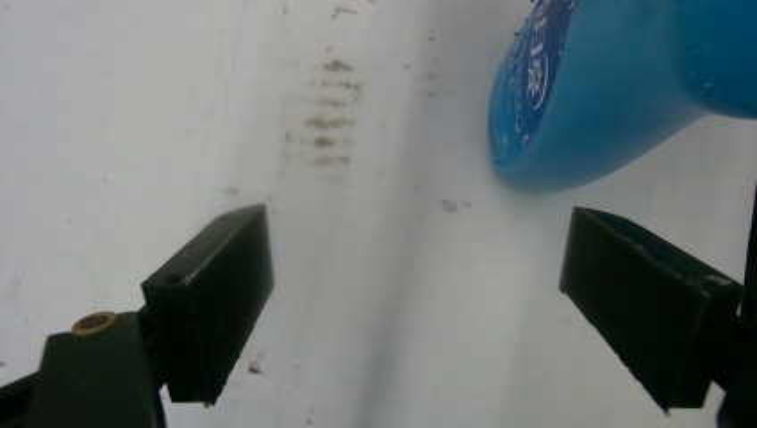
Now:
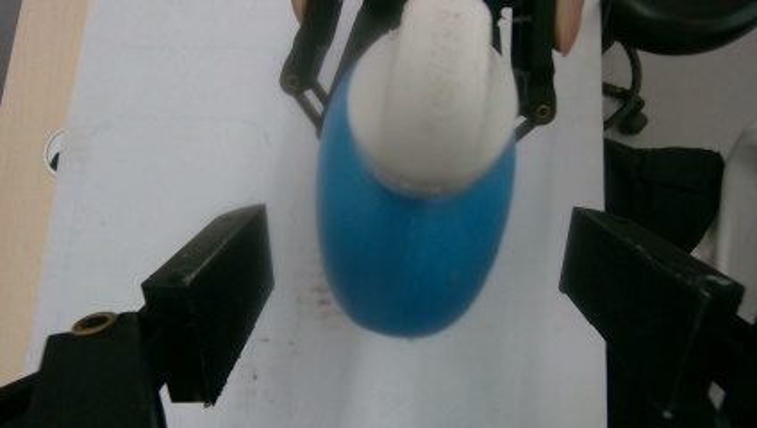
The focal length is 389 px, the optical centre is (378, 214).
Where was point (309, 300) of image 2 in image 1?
[303, 139]
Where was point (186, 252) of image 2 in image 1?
on the gripper
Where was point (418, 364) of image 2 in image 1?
[458, 246]
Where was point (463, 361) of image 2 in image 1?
[526, 246]
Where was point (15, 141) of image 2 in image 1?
out of view
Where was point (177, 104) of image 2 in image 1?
out of view
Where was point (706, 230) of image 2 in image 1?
out of view
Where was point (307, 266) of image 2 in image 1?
[304, 89]
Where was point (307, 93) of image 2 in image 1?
out of view
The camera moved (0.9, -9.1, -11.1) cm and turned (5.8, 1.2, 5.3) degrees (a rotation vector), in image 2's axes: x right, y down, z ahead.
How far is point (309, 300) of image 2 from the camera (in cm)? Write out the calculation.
In image 1: (303, 139)
Lens distortion: small
With the camera's turn undone = (303, 139) rotated by (-5.8, -1.2, -5.3) degrees = (291, 186)
Disparity in y = 186 − 300 = -114 px
Pixels from centre = 186 − 214 = -28 px
Depth = (focal length × move down − pixels from centre × move ahead) ÷ disparity = (389 × (-9.1) − (-28) × (-11.1)) ÷ (-114) = (-3539.9 − 310.8) ÷ (-114) = -3850.7 ÷ (-114) = 33.8 cm
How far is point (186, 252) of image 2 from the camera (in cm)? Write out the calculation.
In image 1: it moves with the camera, so can't triangulate
Depth by eye ≈ 7.7 cm
